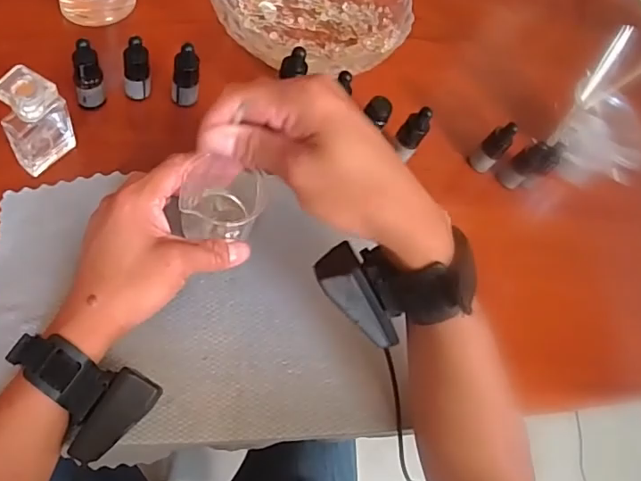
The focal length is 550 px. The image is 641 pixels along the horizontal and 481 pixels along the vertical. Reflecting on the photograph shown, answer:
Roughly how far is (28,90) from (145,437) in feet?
0.855

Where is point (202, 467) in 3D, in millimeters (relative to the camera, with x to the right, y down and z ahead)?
(-240, 487, 1091)

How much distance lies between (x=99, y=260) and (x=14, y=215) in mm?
111

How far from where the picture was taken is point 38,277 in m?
0.369

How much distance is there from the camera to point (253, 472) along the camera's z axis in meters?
0.661

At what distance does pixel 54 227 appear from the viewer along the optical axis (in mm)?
385

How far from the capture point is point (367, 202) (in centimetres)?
29.1

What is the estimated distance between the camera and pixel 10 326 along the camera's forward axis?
0.349 meters

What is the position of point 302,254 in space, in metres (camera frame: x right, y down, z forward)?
(-0.015, 0.011, 0.435)

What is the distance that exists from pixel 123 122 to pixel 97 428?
0.845ft

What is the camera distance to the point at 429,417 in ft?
1.177

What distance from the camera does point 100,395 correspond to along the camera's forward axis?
31.7 cm

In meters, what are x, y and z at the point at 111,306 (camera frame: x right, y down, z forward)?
(-0.127, 0.039, 0.315)

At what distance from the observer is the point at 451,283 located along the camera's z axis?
0.296 m

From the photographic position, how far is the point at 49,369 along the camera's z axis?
0.294 meters
